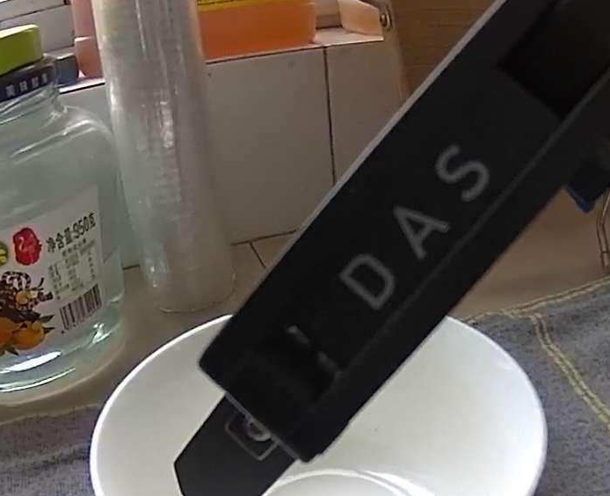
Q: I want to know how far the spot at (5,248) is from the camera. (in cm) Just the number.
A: 23.0
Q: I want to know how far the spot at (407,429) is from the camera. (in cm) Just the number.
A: 19.0
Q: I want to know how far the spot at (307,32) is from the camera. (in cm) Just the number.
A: 36.6
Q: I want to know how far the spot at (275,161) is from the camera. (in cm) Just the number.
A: 37.6
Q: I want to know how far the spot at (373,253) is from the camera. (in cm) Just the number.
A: 6.8
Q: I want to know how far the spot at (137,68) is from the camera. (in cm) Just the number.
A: 27.4
